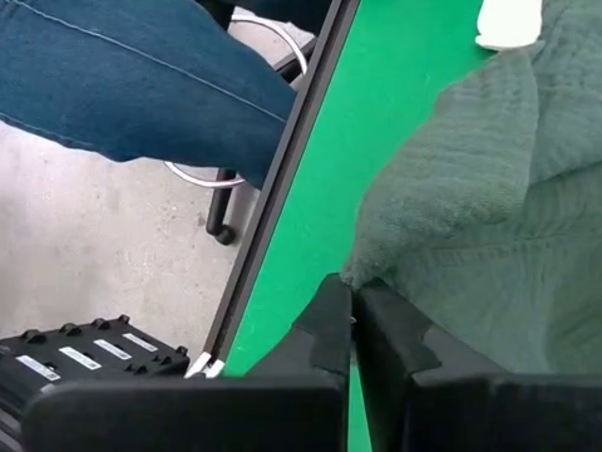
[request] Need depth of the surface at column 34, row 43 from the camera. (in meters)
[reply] Roughly 0.45 m
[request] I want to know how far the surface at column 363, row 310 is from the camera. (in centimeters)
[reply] Roughly 9 cm
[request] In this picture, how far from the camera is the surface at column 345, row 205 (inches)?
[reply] Roughly 11 in
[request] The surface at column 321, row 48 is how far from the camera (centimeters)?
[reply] Roughly 30 cm
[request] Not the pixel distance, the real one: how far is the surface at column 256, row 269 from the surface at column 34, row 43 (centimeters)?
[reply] Roughly 38 cm
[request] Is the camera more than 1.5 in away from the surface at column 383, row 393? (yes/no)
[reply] Yes
